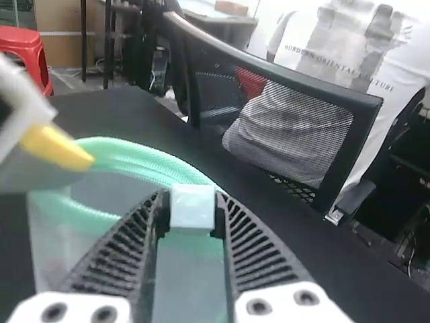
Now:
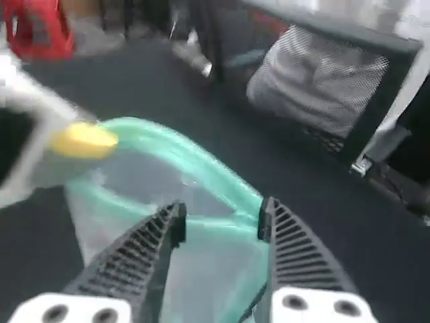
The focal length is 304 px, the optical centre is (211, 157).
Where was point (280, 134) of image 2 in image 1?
[256, 179]
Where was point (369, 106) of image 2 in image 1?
[338, 158]
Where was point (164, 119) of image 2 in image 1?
hidden
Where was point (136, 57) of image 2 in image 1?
[115, 100]
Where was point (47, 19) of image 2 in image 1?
[27, 66]
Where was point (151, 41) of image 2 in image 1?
[131, 87]
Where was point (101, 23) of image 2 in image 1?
[81, 75]
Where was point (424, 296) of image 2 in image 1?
out of view
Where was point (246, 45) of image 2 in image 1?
[223, 98]
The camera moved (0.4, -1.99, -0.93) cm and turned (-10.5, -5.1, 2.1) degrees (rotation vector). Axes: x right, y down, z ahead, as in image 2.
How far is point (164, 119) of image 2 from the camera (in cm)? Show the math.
In image 1: hidden, so can't triangulate
Depth ≈ 46.3 cm
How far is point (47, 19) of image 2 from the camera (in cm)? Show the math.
In image 1: (27, 66)
Lens distortion: small
Without the rotation = (27, 66) rotated by (10.5, 5.1, -2.1) degrees = (46, 14)
Parallax in y = 14 - 19 = -5 px, too small to triangulate
Depth ≈ 149.6 cm
